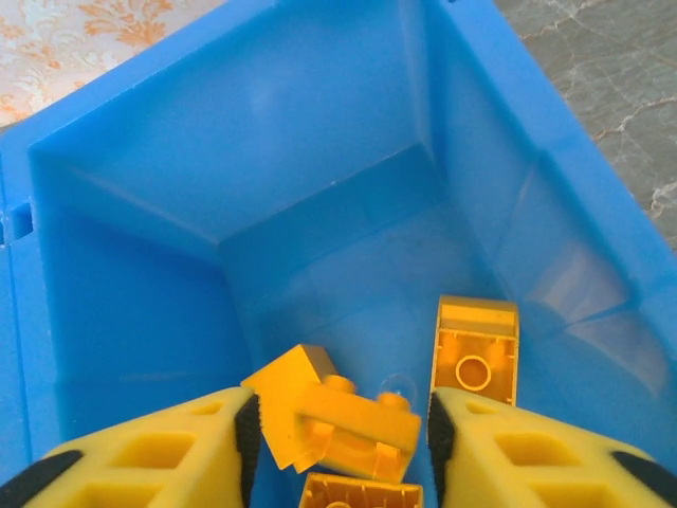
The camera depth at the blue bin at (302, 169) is 19.9 cm.
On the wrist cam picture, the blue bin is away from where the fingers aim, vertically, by 2.0 cm up.
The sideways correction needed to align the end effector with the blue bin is 2.0 cm left.
